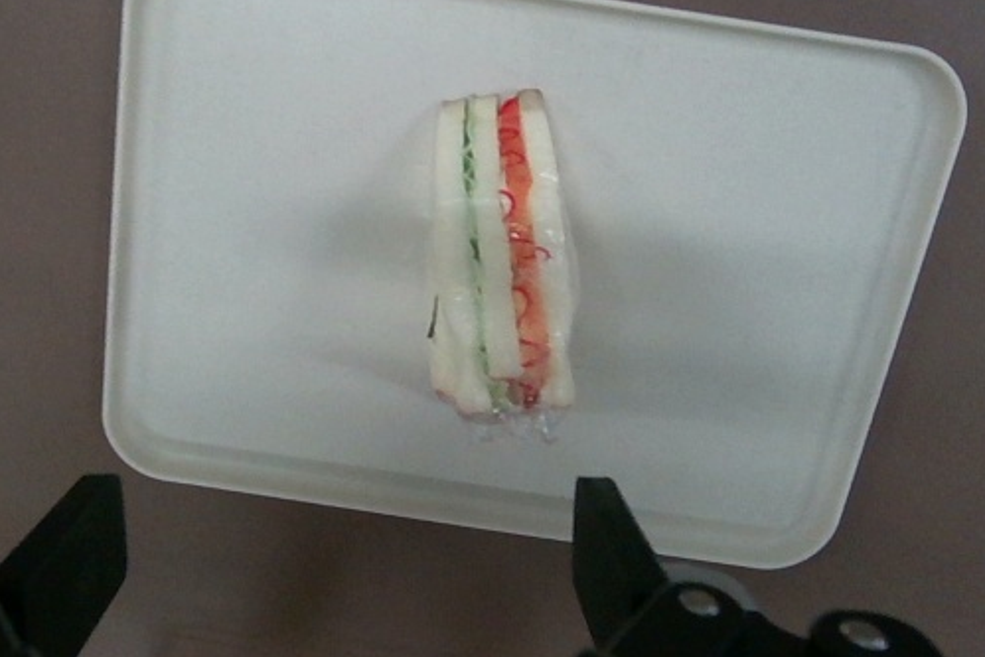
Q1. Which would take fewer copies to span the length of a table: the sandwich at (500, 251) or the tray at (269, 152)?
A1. the tray

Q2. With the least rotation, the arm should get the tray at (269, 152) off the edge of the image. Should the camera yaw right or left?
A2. right

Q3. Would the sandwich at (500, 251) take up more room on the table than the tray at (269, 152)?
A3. no

